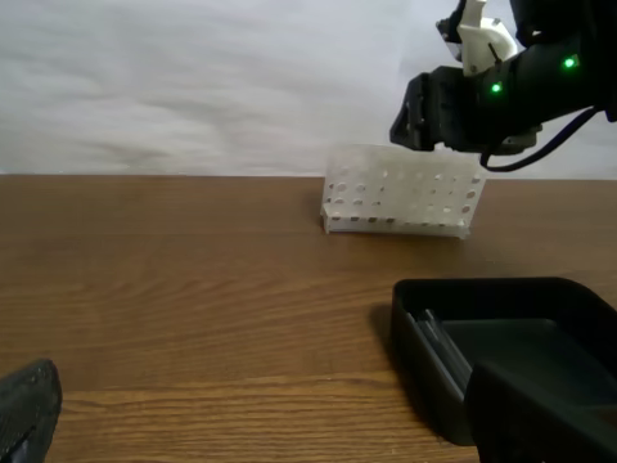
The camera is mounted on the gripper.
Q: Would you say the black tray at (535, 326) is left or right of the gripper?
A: right
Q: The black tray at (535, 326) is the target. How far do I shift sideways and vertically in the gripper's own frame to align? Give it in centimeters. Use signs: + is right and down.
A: [24.6, 17.2]
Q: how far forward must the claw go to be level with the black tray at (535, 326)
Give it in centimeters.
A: 23.9
